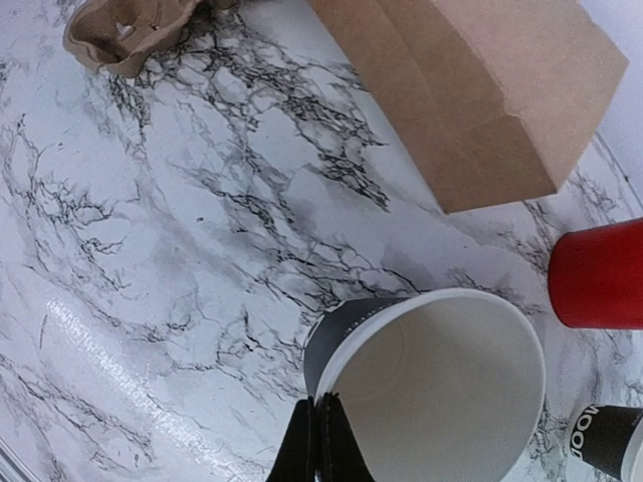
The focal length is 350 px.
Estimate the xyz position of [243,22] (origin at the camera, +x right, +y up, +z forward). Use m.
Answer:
(-0.065, 0.201, 0.276)

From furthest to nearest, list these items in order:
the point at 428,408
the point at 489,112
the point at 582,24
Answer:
the point at 582,24 > the point at 489,112 > the point at 428,408

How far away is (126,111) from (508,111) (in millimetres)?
277

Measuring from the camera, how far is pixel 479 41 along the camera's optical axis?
0.15 metres

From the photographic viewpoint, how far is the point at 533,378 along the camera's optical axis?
101mm

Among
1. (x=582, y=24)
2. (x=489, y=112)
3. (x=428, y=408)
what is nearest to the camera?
(x=428, y=408)

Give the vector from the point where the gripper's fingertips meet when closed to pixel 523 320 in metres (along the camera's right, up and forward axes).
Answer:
(0.070, 0.024, 0.007)

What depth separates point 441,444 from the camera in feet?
0.40

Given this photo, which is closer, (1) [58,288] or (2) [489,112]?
(2) [489,112]

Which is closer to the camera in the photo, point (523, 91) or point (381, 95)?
point (523, 91)

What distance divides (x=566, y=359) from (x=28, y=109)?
59.0 centimetres

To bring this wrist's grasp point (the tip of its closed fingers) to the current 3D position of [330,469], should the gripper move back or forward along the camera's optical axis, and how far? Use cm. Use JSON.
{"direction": "back", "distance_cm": 3.3}

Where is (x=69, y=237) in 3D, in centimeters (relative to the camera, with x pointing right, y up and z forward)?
(-18.8, 0.1, 22.3)

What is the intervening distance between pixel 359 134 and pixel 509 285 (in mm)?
194

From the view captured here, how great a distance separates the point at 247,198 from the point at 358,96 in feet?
0.43

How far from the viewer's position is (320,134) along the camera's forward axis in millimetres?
271

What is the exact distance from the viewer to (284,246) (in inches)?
9.94

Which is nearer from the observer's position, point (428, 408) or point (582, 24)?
point (428, 408)

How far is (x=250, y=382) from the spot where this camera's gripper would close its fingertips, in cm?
15.6

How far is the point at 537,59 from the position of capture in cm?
16.7

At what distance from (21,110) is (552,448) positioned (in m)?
0.64

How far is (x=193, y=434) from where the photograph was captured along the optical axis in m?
0.22

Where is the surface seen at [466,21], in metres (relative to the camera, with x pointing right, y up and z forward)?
(0.084, 0.119, 0.152)

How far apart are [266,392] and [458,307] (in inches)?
6.67

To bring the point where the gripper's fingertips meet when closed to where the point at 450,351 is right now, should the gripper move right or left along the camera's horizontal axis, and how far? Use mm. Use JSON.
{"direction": "right", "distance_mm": 61}

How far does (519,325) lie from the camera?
0.10m

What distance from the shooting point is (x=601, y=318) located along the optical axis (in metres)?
0.24
